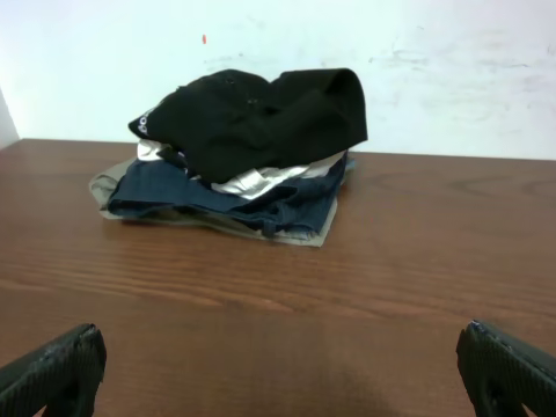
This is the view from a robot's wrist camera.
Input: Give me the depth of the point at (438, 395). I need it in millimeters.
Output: 258 mm.
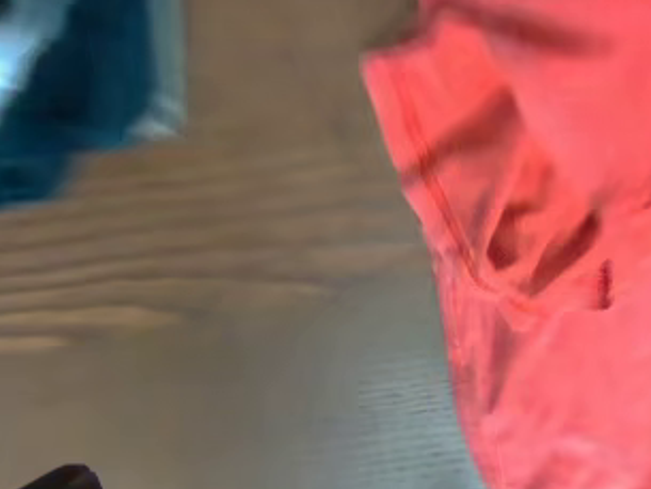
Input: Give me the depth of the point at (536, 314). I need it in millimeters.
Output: 305 mm.
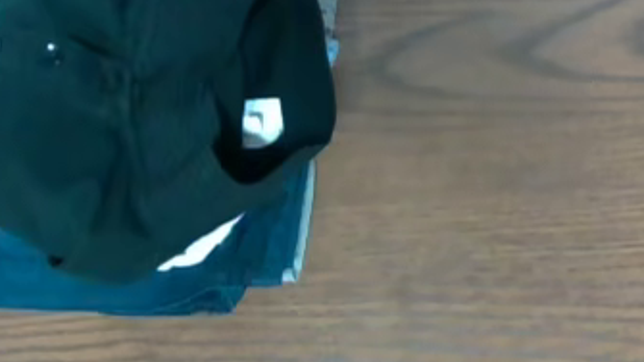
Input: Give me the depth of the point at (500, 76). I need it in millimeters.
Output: 487 mm.
